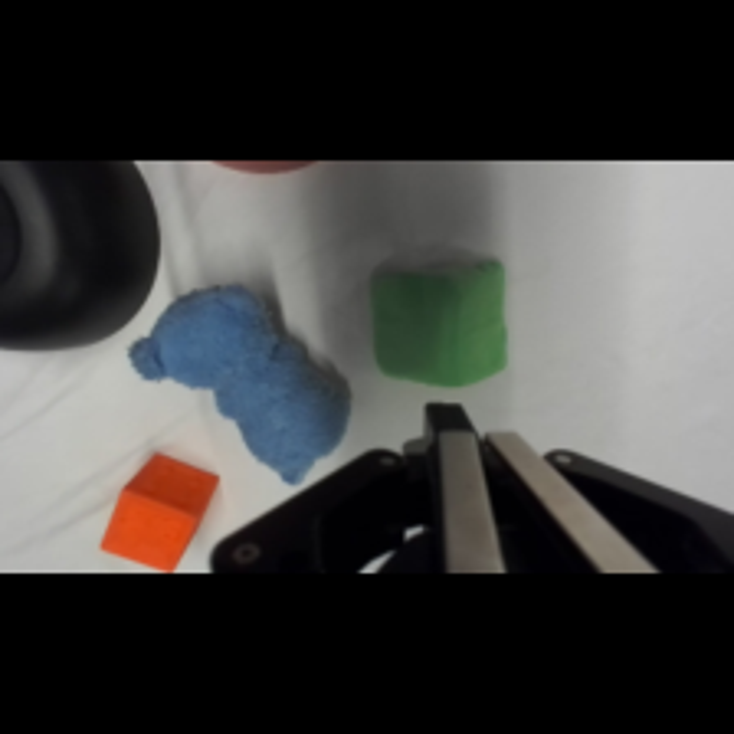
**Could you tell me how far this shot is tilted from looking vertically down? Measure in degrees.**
16

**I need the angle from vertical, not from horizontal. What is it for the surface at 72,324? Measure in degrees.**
41

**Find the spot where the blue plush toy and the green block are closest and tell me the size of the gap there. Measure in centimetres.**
3.0

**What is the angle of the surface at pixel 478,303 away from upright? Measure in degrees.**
52

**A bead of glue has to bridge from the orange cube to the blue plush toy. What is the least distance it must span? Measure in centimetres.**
6.3

